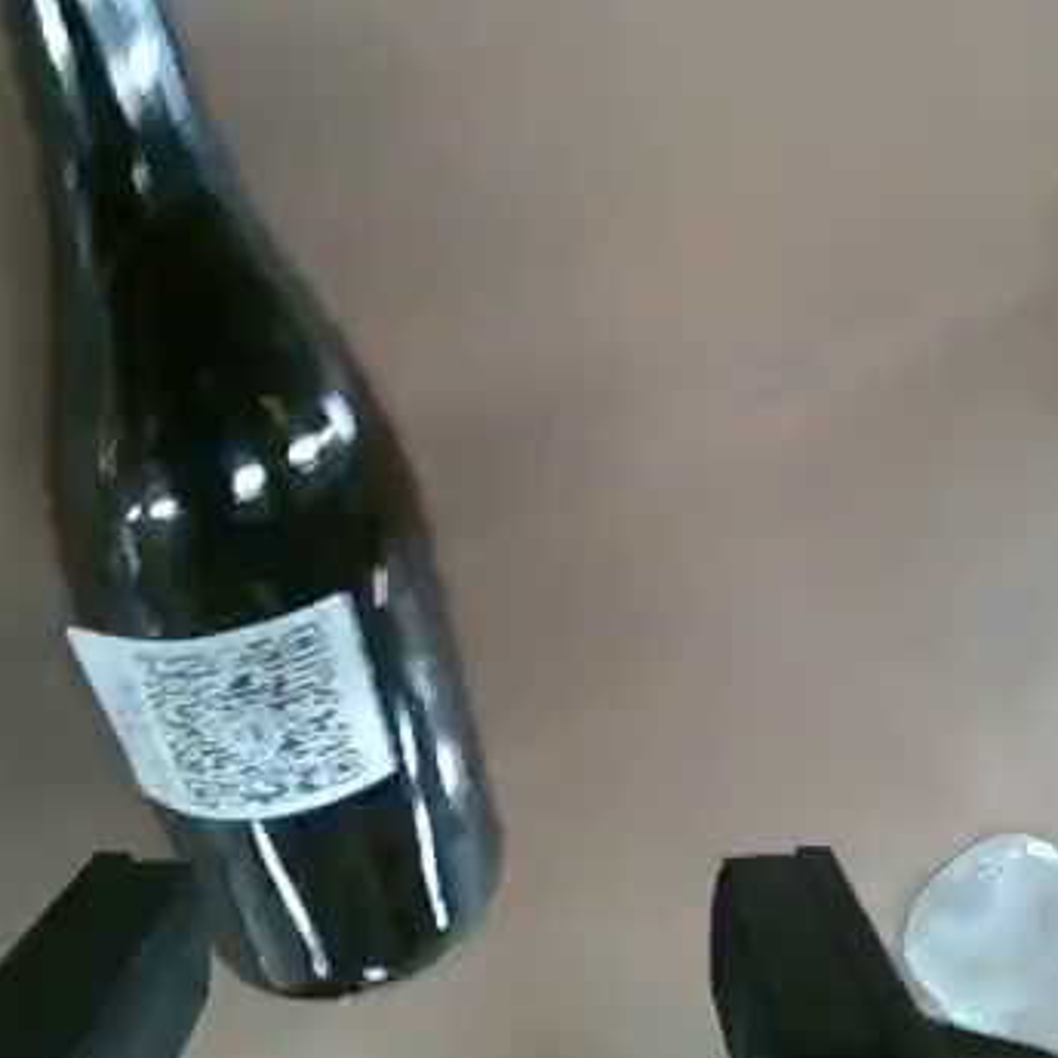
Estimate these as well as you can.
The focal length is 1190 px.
Looking through the camera, the white label is about 26 cm away.
A grasp on the white label requires a jaw opening of about 6 cm.
